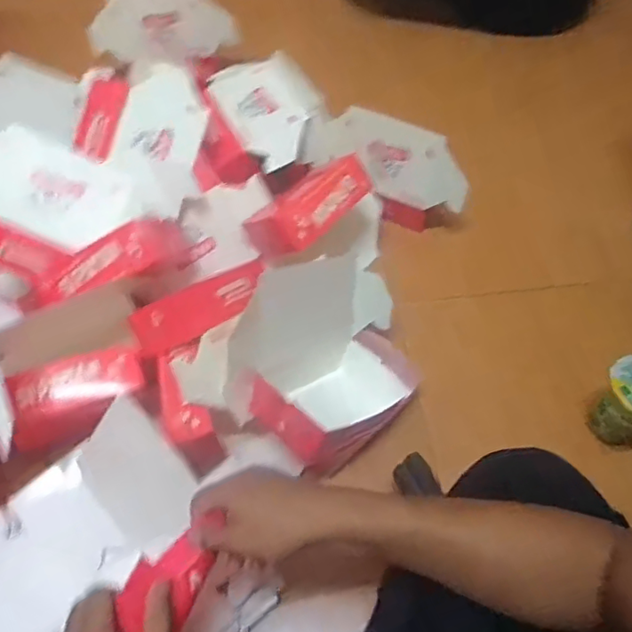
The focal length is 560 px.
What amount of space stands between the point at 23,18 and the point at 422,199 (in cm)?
110.0

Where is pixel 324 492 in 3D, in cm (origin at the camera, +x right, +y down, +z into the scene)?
(0.8, 14.8, 47.2)

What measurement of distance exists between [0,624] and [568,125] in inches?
53.97

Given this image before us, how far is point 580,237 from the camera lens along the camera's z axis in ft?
3.442

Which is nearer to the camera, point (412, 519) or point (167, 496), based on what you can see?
point (412, 519)

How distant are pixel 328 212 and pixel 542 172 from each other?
2.668ft

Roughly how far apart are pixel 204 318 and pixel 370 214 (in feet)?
1.231

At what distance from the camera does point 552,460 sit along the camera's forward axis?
53.7cm

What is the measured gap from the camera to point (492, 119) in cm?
142.7

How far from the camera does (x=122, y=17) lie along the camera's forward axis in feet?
3.578

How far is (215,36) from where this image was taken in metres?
1.182

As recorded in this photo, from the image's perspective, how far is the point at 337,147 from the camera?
97.5cm

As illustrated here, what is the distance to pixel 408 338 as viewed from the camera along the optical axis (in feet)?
2.655

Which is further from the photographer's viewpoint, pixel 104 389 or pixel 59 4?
pixel 59 4

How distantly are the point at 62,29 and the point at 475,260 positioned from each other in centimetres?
118.2

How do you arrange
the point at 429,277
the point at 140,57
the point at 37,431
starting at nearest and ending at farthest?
the point at 37,431, the point at 429,277, the point at 140,57

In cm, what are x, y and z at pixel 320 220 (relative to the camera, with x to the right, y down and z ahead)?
(0.7, -13.6, 80.4)

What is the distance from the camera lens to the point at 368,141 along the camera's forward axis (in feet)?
3.150

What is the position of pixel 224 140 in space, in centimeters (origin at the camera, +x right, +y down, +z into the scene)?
(-14.5, -28.2, 91.7)

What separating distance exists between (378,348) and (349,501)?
1.147ft

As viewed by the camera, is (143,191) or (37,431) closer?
(37,431)

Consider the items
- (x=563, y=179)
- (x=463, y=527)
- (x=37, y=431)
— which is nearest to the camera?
(x=463, y=527)

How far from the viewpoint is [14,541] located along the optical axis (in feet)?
2.221
